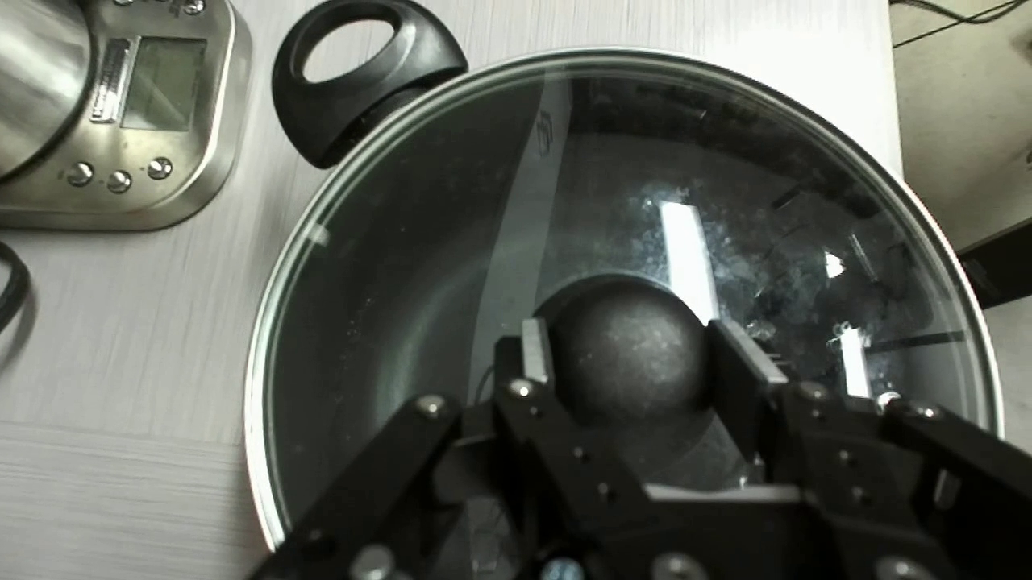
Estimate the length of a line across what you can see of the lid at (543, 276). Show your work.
Real size ~ 24.7 cm
Endpoints: (259, 321), (927, 217)
Apparent size = sqrt((927 - 259)**2 + (321 - 217)**2) = 676 px
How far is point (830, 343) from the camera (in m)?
0.222
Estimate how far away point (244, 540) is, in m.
0.309
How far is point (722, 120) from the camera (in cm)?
23.6
